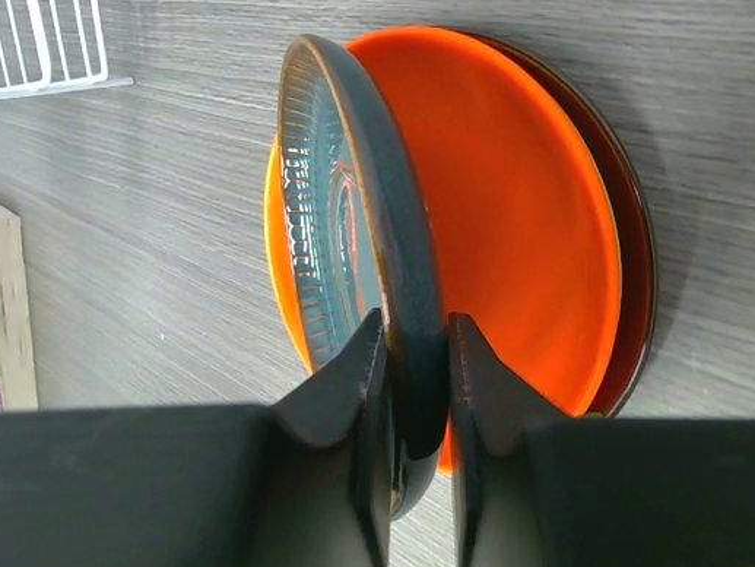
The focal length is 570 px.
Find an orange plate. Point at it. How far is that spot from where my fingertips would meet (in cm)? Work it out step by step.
Where the fingertips would meet: pixel (425, 322), depth ~ 14.9 cm
Orange plate: pixel (526, 243), depth ~ 17.6 cm
Ahead = object depth - fingertip depth = 17.6 - 14.9 = 2.7 cm
Right of the fingertips ~ 3.1 cm
Down from the fingertips ~ -2.1 cm
Total distance = sqrt(ahead**2 + right**2 + down**2) = sqrt(2.7**2 + 3.1**2 + (-2.1)**2) = 4.6 cm
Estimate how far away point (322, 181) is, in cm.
21.2
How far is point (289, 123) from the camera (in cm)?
20.7
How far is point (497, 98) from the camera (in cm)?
16.5
